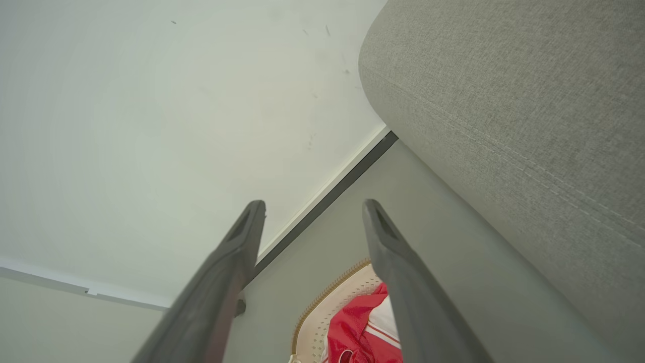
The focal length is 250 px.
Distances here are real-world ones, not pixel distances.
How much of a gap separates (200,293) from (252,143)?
617 millimetres

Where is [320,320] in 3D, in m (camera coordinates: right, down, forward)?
(-0.003, 0.259, 0.528)

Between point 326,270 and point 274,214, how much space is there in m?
0.249

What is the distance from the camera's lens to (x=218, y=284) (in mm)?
73

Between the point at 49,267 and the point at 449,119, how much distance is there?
1.219 m

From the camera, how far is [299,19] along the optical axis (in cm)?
48.9

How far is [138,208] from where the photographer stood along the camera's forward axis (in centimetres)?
70.1

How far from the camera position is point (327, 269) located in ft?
2.383

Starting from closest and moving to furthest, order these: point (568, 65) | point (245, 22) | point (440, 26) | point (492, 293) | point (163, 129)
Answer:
1. point (568, 65)
2. point (440, 26)
3. point (492, 293)
4. point (245, 22)
5. point (163, 129)

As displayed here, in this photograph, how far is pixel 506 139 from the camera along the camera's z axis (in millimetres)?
177

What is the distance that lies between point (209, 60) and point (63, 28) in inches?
10.42

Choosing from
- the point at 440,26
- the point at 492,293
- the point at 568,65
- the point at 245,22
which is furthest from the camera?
the point at 245,22

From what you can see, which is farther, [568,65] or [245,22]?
[245,22]

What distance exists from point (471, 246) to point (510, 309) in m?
0.121

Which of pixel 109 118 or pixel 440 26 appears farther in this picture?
pixel 109 118

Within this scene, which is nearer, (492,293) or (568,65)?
(568,65)

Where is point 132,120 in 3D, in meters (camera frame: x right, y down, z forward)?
(-0.435, -0.185, 0.550)

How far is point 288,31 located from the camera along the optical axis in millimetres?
499

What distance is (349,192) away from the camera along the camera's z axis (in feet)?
2.595

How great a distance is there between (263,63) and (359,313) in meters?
0.563

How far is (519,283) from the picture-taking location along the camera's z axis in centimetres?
38.6

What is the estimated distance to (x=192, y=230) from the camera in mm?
789

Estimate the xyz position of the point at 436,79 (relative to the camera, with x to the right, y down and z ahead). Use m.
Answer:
(0.113, -0.119, 0.239)
